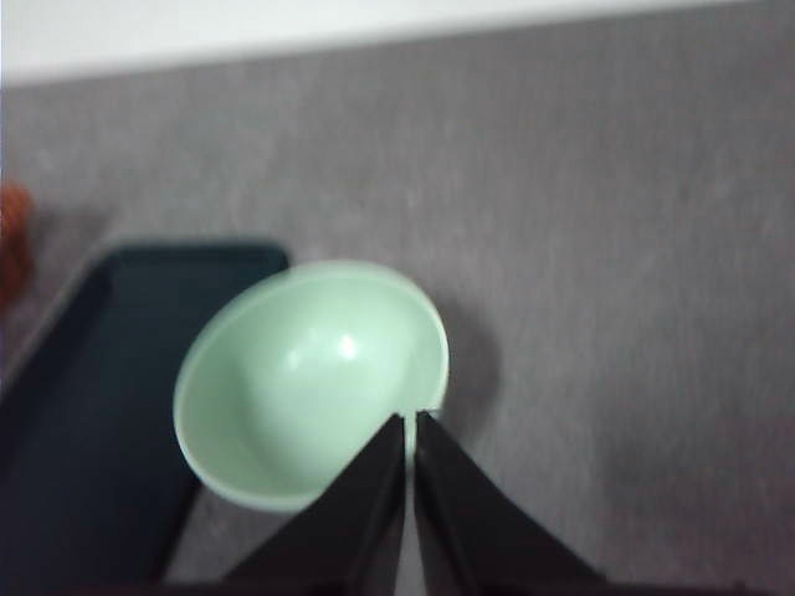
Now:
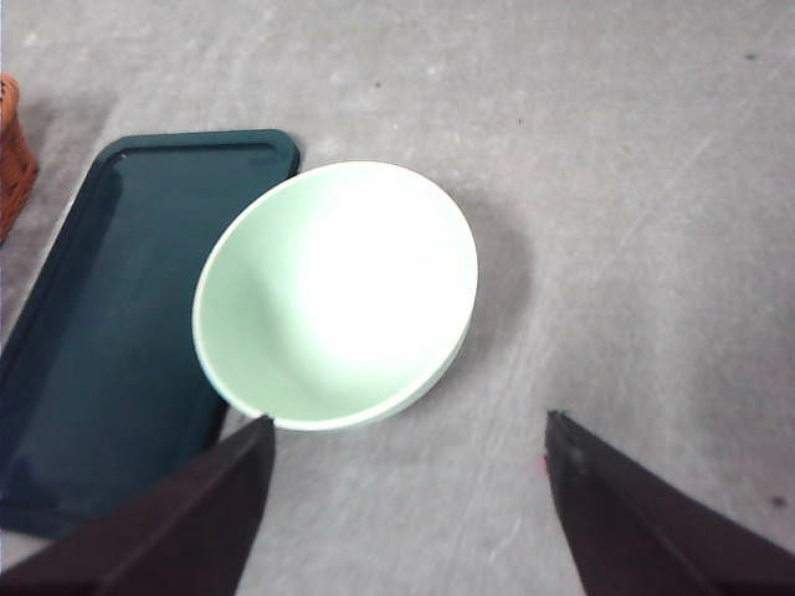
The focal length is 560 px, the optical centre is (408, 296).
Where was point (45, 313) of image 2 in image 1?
[21, 402]
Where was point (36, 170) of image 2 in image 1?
[32, 270]
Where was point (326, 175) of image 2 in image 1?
[314, 275]
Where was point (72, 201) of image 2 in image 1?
[62, 299]
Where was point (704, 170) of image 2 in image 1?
[649, 285]
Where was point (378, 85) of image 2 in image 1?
[363, 207]
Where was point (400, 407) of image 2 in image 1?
hidden
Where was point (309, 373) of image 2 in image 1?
[284, 463]
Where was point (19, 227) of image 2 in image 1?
[6, 322]
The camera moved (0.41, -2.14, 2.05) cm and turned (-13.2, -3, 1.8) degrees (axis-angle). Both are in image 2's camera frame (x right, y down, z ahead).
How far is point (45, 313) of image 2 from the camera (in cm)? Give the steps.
In image 1: (21, 402)
Lens distortion: small
Corrected for the turn = (21, 402) rotated by (13.2, 3, -1.8) degrees = (71, 281)
Disparity in y = 281 − 313 = -32 px
Pixels from centre = 281 − 296 = -15 px
Depth = (focal length × move down − pixels from centre × move ahead) / disparity = (560 × (-2.14) − (-15) × 2.05) / (-32) = (-1198.4 − (-30.75)) / (-32) = -1167.65 / (-32) = 36.5 cm
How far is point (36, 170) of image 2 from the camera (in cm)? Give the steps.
In image 1: (32, 270)
Lens distortion: small
Corrected for the turn = (32, 270) rotated by (13.2, 3, -1.8) degrees = (58, 152)
Disparity in x = 58 − 36 = 22 px
Pixels from centre = 58 − 408 = -350 px
Depth = (focal length × move right − pixels from centre × move ahead) / disparity = (560 × 0.41 − (-350) × 2.05) / 22 = (229.6 − (-717.5)) / 22 = 947.1 / 22 = 43.1 cm
